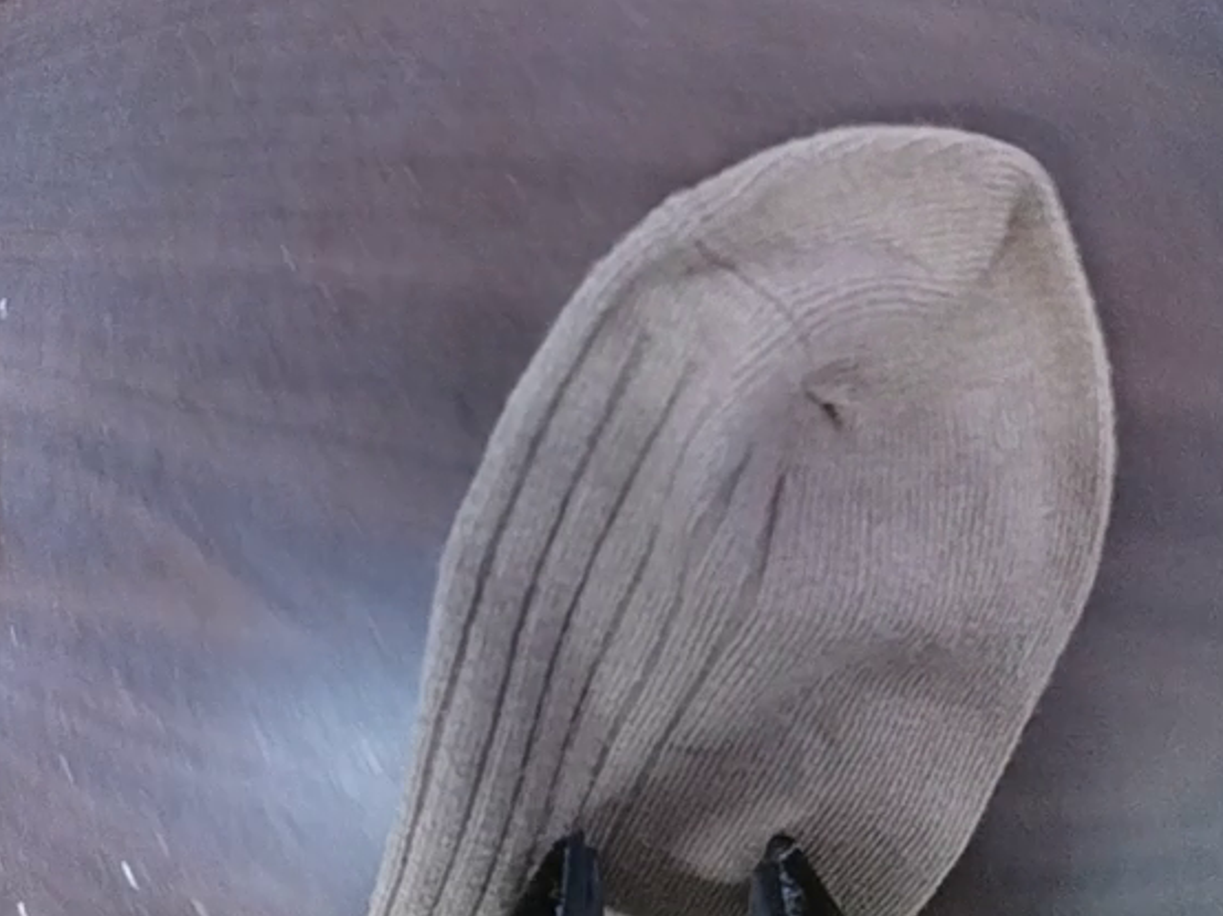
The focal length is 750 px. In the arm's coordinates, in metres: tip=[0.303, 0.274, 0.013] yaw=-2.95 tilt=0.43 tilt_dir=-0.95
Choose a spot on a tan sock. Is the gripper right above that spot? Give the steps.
Tan sock: pixel (767, 572)
Going straight down, the gripper lands at: (675, 868)
Offset right in the image ≈ 0.012 m
Offset up in the image ≈ 0.041 m
Image right, in the arm's axes = (cos(yaw), sin(yaw)) = (cos(-2.95), sin(-2.95)) = (-0.982, -0.190)
Image up, in the arm's axes = (-sin(yaw), cos(yaw)) = (0.190, -0.982)
Move = offset right * image right + offset up * image up = 0.012 * (-0.982, -0.190) + 0.041 * (0.190, -0.982) = (-0.004, -0.043) m
New position = tip + move = (0.303, 0.274) + (-0.004, -0.043) = (0.299, 0.231) m
Length of the move = sqrt((-0.004)^2 + (-0.043)^2) = 0.043 m
Lined up (within 0.02 m)? 0.043 >= 0.02, so no
